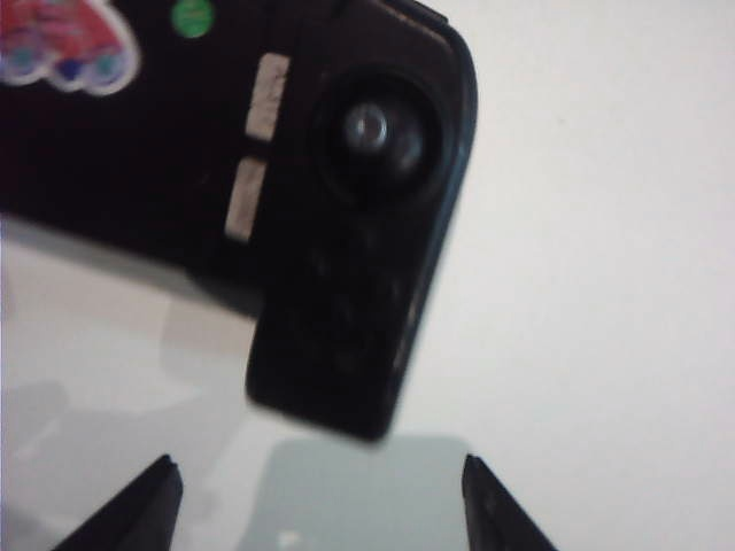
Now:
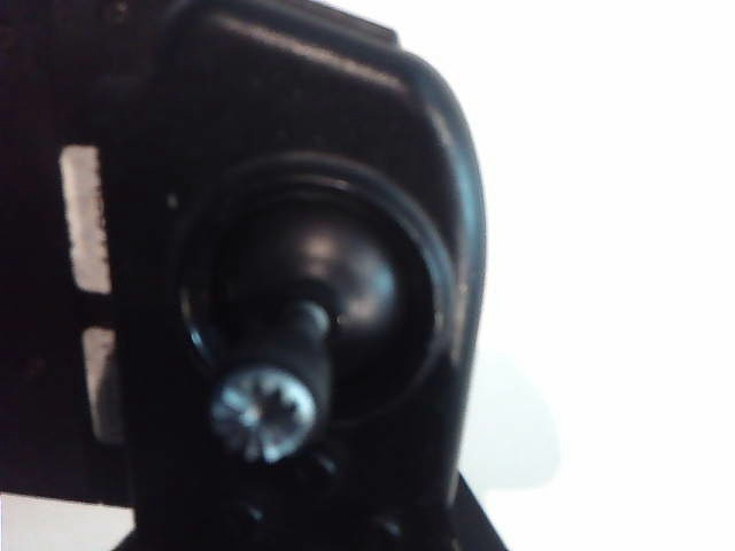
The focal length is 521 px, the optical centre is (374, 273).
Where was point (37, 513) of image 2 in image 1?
[125, 361]
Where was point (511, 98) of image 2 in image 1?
[503, 64]
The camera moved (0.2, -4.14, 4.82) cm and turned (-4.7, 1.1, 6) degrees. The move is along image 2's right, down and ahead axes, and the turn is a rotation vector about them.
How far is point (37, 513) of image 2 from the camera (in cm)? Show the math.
In image 1: (125, 361)
Lens distortion: small
With the camera's turn undone = (125, 361) rotated by (4.7, -1.1, -6) degrees = (124, 344)
Parallax in y = 344 - 513 = -169 px
Pixels from centre = 344 - 273 = 71 px
Depth = (focal length × move down - pixels from centre × move ahead) / parallax = (521 × (-4.14) - 71 × 4.82) / (-169) = (-2156.94 - 342.22) / (-169) = -2499.16 / (-169) = 14.8 cm
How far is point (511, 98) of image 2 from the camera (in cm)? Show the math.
In image 1: (503, 64)
Lens distortion: small
With the camera's turn undone = (503, 64) rotated by (4.7, -1.1, -6) degrees = (472, 1)
Parallax in y = 1 - 98 = -97 px
Pixels from centre = 1 - 273 = -272 px
Depth = (focal length × move down - pixels from centre × move ahead) / parallax = (521 × (-4.14) - (-272) × 4.82) / (-97) = (-2156.94 - (-1311.04)) / (-97) = -845.9 / (-97) = 8.7 cm
